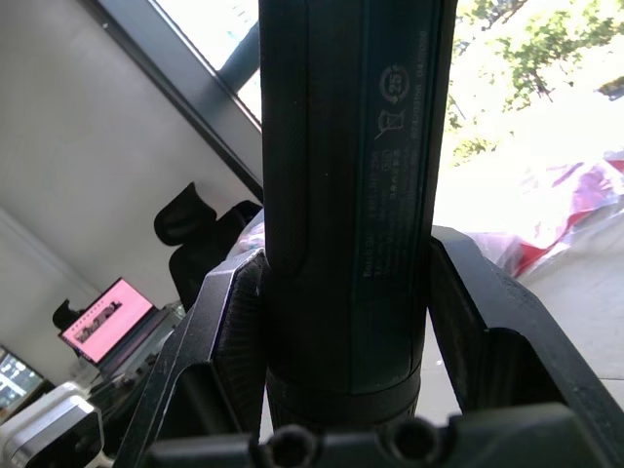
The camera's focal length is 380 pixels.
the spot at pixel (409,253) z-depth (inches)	3
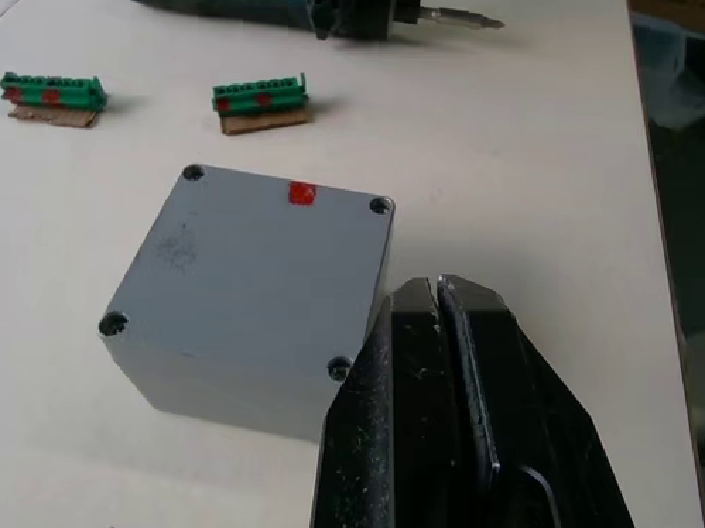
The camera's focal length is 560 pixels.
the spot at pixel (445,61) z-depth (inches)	13
